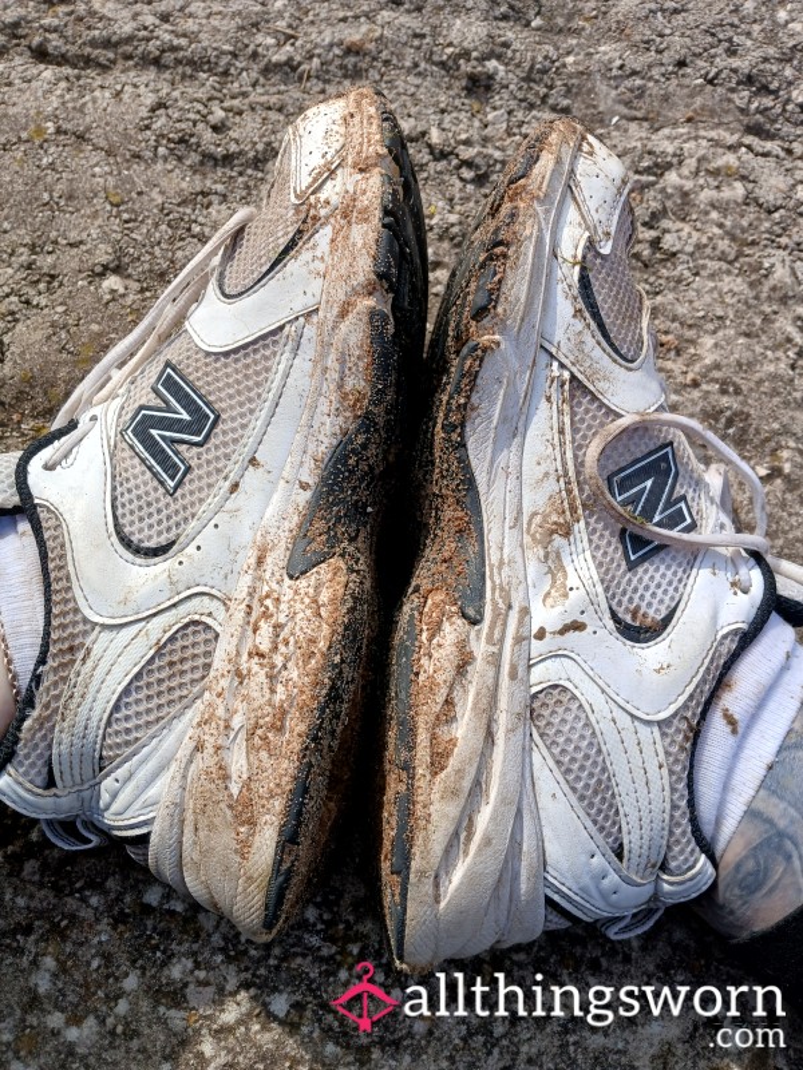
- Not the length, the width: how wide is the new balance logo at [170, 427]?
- ~3.5 centimetres
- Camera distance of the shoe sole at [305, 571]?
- ~43.4 centimetres
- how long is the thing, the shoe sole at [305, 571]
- ~26.4 centimetres
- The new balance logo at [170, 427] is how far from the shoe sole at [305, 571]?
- ~6.9 centimetres
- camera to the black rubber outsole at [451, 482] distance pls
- ~44.9 centimetres
